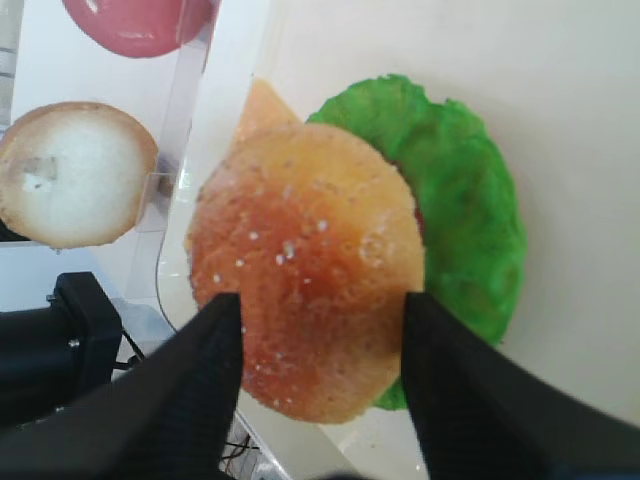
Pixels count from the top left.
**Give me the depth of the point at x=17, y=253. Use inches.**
It's 34.0 in away.

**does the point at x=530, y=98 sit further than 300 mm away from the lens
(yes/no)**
No

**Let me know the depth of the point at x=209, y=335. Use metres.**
It's roughly 0.095 m from the lens.

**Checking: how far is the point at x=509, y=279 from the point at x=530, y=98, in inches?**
Best guess: 2.4 in.

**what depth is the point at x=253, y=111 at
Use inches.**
The depth is 7.2 in.

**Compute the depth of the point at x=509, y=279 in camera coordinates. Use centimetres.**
Its depth is about 14.7 cm.

